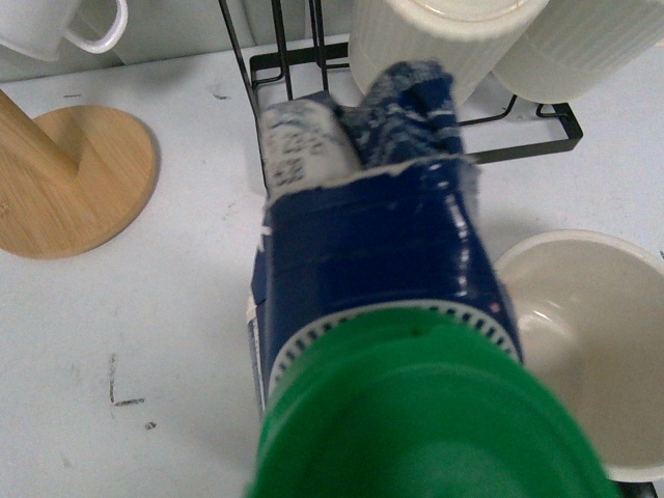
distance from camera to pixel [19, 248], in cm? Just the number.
27
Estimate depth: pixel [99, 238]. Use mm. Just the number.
273
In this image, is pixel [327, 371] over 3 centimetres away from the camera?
Yes
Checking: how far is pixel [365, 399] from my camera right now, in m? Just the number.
0.06
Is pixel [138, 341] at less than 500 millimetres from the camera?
Yes
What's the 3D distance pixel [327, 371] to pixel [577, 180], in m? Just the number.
0.30
